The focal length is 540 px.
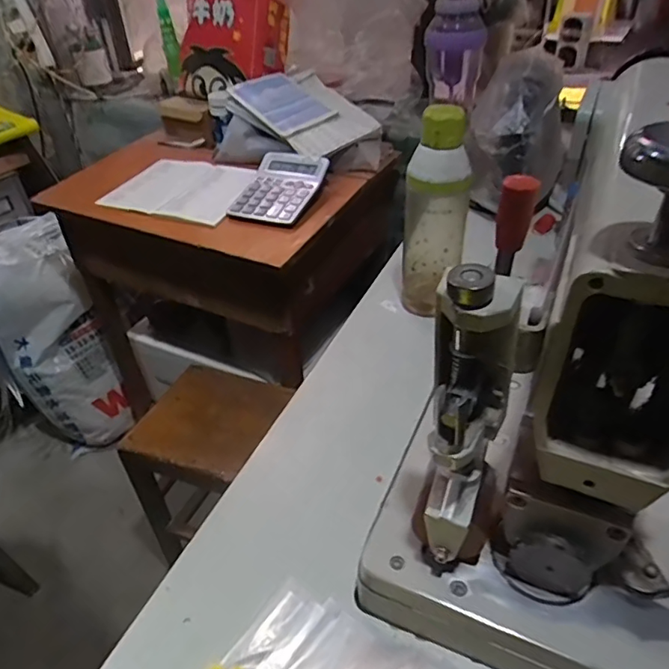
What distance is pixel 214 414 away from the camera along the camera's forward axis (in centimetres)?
99.7

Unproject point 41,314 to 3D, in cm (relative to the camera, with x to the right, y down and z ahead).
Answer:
(-72.6, -4.9, 133.4)

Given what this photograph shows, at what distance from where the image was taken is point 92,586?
122.3cm

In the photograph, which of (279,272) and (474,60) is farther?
(474,60)

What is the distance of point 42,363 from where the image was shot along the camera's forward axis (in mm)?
1372

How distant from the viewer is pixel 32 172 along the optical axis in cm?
145.5

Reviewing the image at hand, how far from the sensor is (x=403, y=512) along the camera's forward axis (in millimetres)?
417

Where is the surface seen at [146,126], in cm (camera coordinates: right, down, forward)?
(-52.3, -57.9, 149.6)

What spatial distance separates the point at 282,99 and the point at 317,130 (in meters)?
0.129

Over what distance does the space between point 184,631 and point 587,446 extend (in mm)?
316

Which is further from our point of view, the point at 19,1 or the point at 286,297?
the point at 19,1

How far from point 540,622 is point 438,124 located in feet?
1.552

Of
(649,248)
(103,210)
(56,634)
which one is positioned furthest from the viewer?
(56,634)

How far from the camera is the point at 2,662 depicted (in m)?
1.104

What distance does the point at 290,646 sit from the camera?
38.2 cm

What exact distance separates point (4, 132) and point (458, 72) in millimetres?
1097

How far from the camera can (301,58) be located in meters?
1.284

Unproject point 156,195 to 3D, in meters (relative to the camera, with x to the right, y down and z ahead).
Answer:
(-0.343, -0.267, 1.035)

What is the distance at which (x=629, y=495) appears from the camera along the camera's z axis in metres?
0.304

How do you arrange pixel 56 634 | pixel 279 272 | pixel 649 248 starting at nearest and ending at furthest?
1. pixel 649 248
2. pixel 279 272
3. pixel 56 634

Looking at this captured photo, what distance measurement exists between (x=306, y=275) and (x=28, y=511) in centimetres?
94.7

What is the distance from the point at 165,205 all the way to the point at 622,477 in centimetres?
87.8
